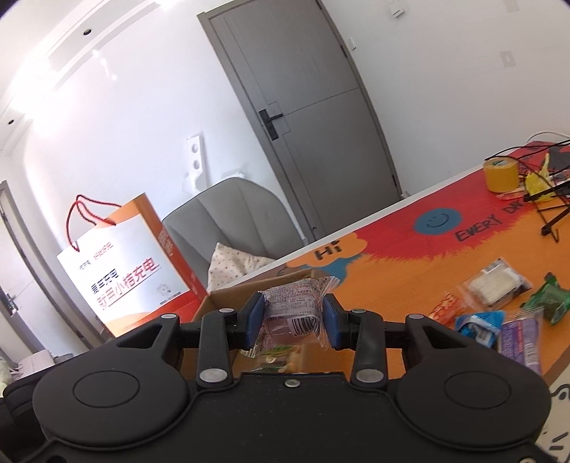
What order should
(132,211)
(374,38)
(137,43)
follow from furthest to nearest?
(137,43) > (374,38) > (132,211)

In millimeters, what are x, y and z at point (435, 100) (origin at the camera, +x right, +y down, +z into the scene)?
(672, -632, 1002)

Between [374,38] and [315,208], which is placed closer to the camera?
[374,38]

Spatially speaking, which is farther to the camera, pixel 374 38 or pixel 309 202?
pixel 309 202

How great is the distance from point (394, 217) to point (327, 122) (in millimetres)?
1472

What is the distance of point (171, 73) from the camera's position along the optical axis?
1.50 m

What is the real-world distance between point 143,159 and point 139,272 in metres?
1.68

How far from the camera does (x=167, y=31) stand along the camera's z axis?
135.6cm

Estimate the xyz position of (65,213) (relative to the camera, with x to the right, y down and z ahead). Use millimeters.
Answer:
(-2030, -192, 1732)

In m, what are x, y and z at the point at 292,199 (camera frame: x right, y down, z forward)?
(0.002, -0.262, 1.946)

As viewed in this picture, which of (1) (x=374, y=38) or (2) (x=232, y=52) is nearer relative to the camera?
(1) (x=374, y=38)

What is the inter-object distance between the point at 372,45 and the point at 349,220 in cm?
131.2

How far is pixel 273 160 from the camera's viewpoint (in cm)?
182.4

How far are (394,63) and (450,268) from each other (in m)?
1.31

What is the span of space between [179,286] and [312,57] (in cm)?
179.7

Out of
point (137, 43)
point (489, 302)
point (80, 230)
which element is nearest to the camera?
point (489, 302)

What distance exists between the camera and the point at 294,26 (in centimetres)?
146.6

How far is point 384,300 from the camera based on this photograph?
33.7 cm

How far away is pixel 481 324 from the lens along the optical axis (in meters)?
0.20

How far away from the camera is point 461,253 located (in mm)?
333

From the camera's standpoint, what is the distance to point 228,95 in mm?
1623

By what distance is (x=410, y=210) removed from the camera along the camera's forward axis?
50.4 cm

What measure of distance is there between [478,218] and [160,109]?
77.07 inches
